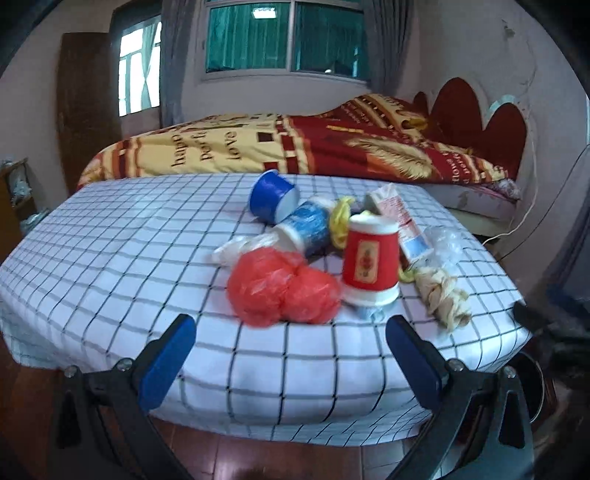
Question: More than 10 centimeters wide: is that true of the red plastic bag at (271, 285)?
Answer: Nope.

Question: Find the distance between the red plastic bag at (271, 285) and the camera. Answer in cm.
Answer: 19.6 centimeters.

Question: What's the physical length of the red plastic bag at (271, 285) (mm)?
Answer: 103 millimeters.

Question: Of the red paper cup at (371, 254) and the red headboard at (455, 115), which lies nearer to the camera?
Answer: The red paper cup.

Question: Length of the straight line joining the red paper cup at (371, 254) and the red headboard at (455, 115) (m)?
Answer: 1.594 meters.

